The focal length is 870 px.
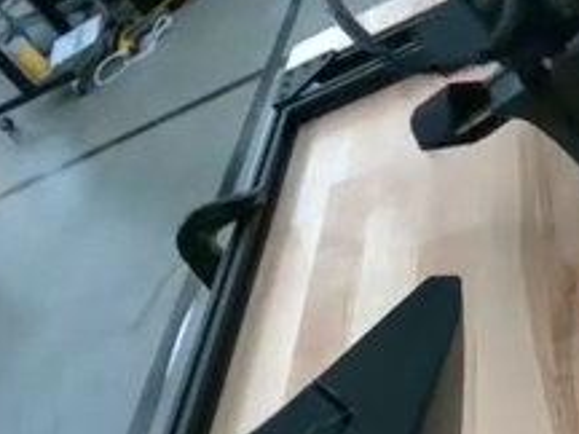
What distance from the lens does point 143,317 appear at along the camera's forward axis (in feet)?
8.65

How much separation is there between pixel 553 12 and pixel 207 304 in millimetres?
344

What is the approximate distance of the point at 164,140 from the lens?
354.9 cm

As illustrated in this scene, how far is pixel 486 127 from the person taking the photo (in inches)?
20.30

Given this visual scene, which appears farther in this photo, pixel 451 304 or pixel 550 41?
pixel 550 41

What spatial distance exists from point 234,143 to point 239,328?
99.80 inches

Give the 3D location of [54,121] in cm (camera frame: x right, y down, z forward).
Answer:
(-112.1, -47.8, 453.0)

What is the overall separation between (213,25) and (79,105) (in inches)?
31.28

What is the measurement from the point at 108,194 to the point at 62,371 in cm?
94.9

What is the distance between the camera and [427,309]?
0.09m

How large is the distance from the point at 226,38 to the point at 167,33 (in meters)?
0.69

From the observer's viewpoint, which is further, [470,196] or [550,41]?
[470,196]

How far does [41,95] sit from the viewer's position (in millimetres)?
4882

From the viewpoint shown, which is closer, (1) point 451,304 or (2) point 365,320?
(1) point 451,304

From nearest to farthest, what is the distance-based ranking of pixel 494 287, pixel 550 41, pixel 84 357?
pixel 550 41
pixel 494 287
pixel 84 357

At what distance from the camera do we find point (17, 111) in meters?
5.08

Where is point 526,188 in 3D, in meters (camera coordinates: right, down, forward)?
(0.155, -0.018, 0.550)

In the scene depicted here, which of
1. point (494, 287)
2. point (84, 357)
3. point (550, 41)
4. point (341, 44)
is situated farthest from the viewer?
point (84, 357)

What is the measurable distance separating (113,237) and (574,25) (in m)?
2.83

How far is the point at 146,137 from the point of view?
12.112 ft

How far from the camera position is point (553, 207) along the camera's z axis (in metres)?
0.52

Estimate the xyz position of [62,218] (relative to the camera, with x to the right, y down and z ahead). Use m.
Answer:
(-0.842, -0.003, 3.556)

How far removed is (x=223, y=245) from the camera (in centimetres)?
71.6
